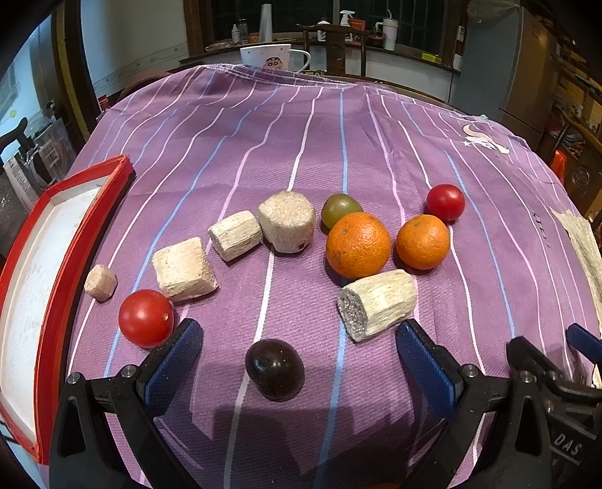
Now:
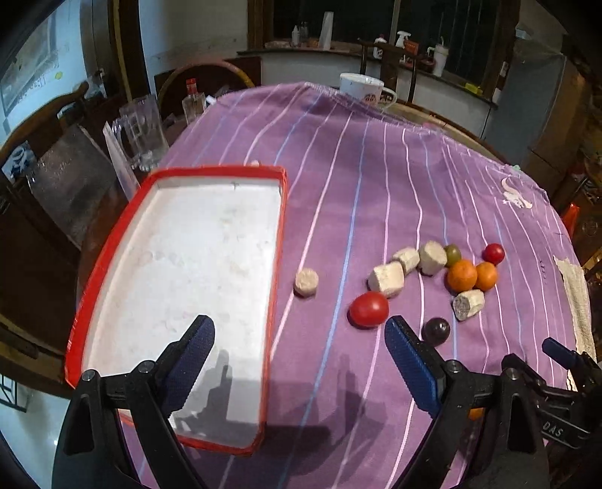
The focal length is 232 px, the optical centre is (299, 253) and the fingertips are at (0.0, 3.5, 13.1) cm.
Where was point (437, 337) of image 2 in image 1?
[263, 385]
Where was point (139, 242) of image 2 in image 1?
[29, 259]
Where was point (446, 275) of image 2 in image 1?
[326, 249]
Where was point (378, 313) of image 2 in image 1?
[142, 325]
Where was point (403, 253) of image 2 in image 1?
[222, 222]
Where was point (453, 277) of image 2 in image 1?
[329, 250]
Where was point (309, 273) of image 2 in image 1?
[96, 270]
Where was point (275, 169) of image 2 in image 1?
[120, 159]
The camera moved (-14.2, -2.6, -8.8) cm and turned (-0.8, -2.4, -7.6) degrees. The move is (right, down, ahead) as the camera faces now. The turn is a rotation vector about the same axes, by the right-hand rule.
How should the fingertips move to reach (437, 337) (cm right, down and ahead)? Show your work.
Same point in image 1: (263, 385)
Lens distortion: too large to triangulate
Estimated depth ≈ 17.2 cm
Right of the camera ≈ 12.4 cm
Down from the camera ≈ 7.6 cm
Offset = (right, down, depth) - fingertips = (12.4, 7.6, 17.2) - (0.0, 3.5, 13.1) = (12.4, 4.1, 4.1) cm
Between the fingers? no
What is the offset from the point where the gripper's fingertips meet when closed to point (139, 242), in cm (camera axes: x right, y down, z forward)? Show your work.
Same point in image 1: (29, 259)
Lens distortion: too large to triangulate
Estimated depth ≈ 23.7 cm
Right of the camera ≈ -20.0 cm
Down from the camera ≈ -1.3 cm
Offset = (right, down, depth) - fingertips = (-20.0, -1.3, 23.7) - (0.0, 3.5, 13.1) = (-20.0, -4.8, 10.6) cm
Between the fingers? no
